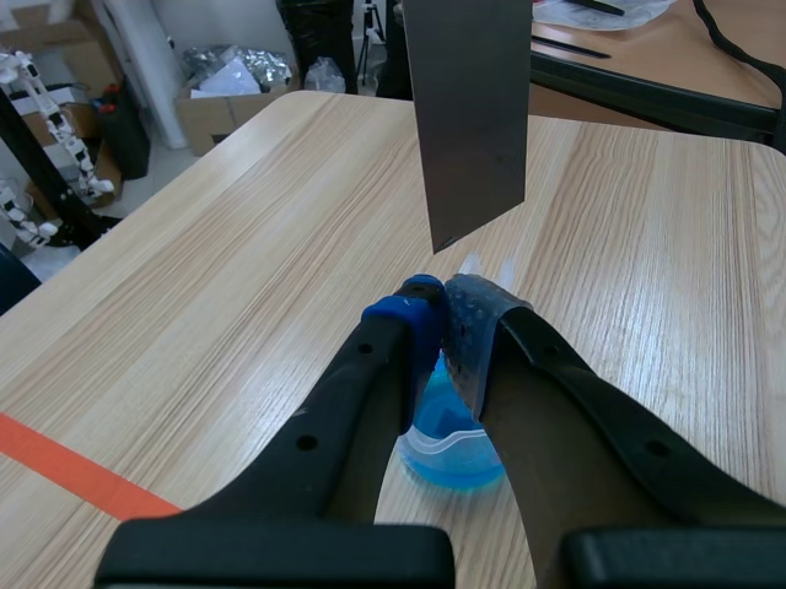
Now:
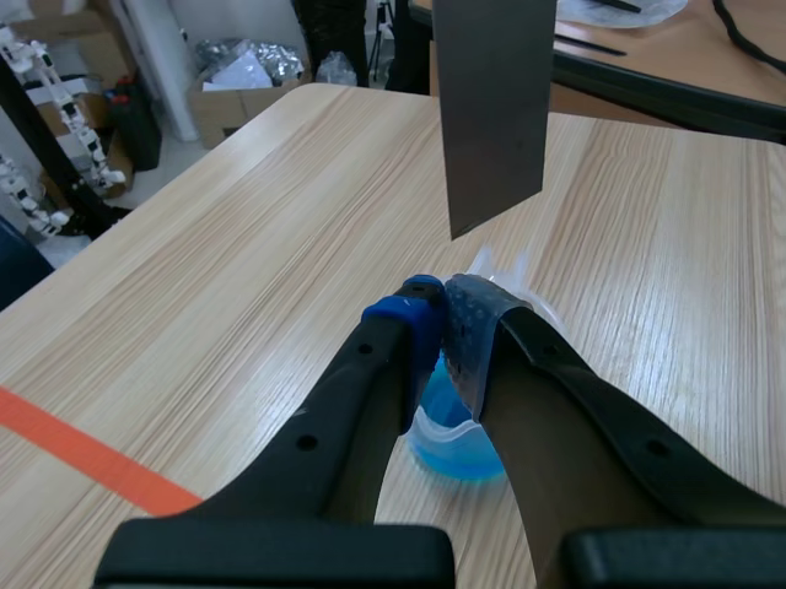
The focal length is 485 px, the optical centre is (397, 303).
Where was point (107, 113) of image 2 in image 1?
[94, 122]
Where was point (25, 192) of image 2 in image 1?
[12, 203]
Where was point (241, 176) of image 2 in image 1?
[228, 185]
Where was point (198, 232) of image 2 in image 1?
[185, 243]
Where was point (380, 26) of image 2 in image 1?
[367, 31]
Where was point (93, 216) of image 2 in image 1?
[82, 226]
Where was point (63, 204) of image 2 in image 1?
[51, 214]
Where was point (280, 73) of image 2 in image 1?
[268, 79]
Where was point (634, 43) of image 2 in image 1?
[618, 46]
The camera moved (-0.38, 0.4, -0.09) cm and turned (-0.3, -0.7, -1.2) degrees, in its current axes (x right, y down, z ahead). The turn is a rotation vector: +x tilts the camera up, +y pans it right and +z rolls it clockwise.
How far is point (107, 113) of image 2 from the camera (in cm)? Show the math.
Match in image 1: (94, 122)
Lens distortion: small
With the camera's turn undone = (94, 122) rotated by (0.3, 0.7, 1.2) degrees = (105, 114)
Parallax in x = 105 − 107 = -2 px, too small to triangulate
Depth ≈ 209.1 cm
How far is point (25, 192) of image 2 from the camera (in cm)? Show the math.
Match in image 1: (12, 203)
Lens distortion: small
With the camera's turn undone = (12, 203) rotated by (0.3, 0.7, 1.2) degrees = (23, 193)
Parallax in x = 23 − 25 = -2 px, too small to triangulate
Depth ≈ 163.6 cm
